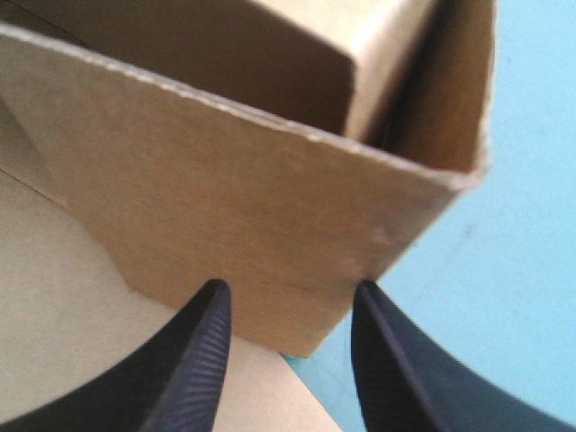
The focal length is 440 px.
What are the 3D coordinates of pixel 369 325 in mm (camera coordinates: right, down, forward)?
(18, 29, 100)

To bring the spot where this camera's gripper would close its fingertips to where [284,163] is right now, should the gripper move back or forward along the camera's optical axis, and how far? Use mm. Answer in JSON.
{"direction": "back", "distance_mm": 32}

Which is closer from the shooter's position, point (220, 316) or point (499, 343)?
point (220, 316)

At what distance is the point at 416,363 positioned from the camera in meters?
0.080

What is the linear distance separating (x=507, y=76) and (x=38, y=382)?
0.362m

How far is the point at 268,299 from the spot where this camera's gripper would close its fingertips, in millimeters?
52

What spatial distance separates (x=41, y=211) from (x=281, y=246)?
0.643ft

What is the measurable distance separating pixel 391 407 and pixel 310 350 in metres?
0.147

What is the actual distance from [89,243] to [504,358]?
249 mm

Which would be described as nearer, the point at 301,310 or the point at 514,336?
the point at 301,310

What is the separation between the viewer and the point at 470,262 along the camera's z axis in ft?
0.920

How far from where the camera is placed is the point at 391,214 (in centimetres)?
9.2

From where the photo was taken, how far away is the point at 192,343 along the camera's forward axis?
8.5 cm

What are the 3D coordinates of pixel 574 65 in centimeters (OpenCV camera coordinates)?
(22.3, -10.1, 34.8)

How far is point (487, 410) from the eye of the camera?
65 millimetres

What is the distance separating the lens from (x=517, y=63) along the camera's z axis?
34.3 centimetres

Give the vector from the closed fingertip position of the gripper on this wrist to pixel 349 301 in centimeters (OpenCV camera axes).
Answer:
(1.9, 0.2, 2.0)

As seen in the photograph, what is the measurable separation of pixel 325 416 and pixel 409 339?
17.4 cm

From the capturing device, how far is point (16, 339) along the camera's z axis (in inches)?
9.22

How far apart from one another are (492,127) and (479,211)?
6.8 cm

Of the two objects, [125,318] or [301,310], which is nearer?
[301,310]

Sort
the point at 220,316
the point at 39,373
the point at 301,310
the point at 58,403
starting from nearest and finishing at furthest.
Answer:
the point at 58,403
the point at 220,316
the point at 301,310
the point at 39,373

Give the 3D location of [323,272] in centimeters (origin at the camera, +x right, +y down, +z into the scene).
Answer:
(1.1, 2.3, 13.0)

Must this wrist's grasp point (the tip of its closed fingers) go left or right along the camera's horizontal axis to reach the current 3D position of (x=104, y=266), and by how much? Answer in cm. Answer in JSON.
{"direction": "left", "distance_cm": 10.5}

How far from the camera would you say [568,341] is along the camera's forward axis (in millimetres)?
266

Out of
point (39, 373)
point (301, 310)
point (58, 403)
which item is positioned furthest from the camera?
point (39, 373)

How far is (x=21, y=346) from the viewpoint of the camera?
0.233 m
